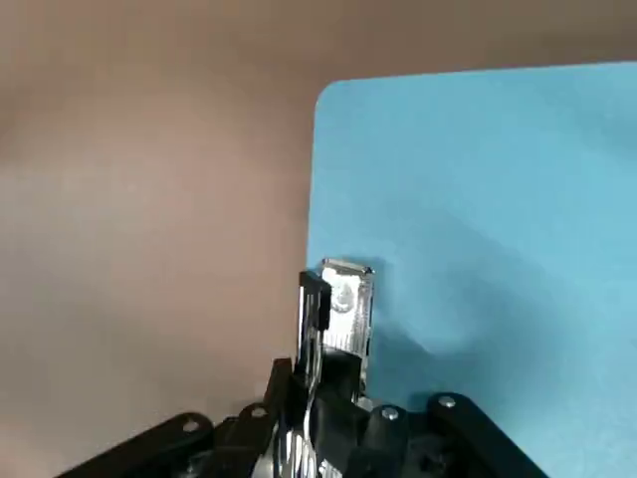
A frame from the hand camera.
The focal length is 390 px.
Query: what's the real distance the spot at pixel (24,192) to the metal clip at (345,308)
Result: 28.4 centimeters
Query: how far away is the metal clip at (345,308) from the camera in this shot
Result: 14.7 centimeters
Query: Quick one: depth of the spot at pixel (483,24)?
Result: 16.9 centimeters
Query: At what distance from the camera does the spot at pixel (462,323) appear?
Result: 14.6 centimeters
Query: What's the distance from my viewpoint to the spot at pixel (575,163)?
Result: 13.3 centimeters
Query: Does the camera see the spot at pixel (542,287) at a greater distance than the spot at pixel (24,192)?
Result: No
